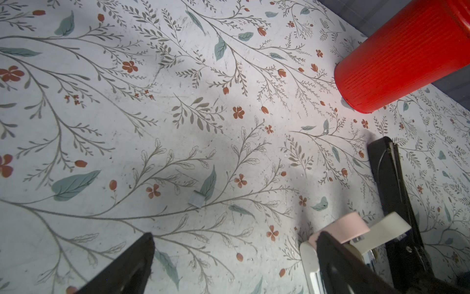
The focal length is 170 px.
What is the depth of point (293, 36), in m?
0.290
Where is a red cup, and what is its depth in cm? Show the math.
Pixel: (418, 48)
Edge pixels: (391, 18), (424, 85)
Span in pixels = sqrt((424 - 391)^2 + (85 - 18)^2) = 75 px
True span ≈ 9.6 cm
Depth = focal length * true span / span in pixels = 170 * 9.6 / 75 = 21.8 cm
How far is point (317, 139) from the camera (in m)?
0.241
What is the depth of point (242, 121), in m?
0.207
